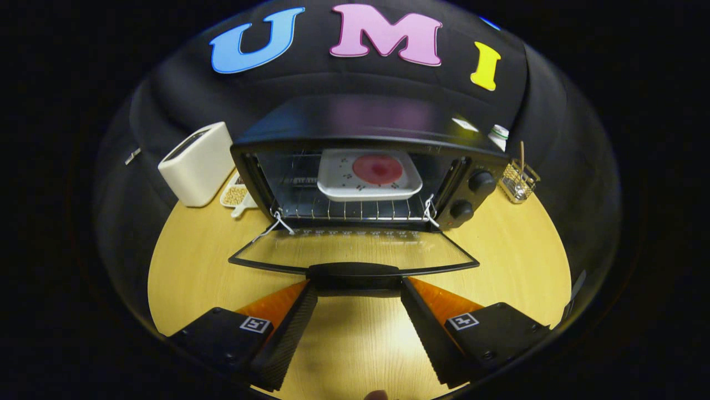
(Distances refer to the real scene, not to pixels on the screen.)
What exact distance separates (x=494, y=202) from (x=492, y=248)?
0.149 meters

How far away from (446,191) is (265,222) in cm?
29.8

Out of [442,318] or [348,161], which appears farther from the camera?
[348,161]

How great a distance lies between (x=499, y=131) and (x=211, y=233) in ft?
2.122

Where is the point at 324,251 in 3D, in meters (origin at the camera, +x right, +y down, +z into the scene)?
(-0.053, 0.078, 0.265)

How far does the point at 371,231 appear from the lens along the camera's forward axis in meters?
0.283

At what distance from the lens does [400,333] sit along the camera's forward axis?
0.590 ft

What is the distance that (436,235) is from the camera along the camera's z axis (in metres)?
0.294

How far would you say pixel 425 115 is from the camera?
0.673 ft

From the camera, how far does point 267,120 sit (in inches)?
7.05

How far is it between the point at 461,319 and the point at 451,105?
0.765 m

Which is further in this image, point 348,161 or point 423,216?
point 348,161

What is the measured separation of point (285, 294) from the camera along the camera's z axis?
0.111 m

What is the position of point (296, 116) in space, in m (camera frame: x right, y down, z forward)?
(-0.075, -0.124, 0.182)

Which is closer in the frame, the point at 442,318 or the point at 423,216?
the point at 442,318

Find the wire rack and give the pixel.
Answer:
(343, 209)

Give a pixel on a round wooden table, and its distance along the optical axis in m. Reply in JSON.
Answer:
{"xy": [500, 261], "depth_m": 0.250}

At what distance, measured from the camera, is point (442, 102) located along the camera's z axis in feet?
1.724

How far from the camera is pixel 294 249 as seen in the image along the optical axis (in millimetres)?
264
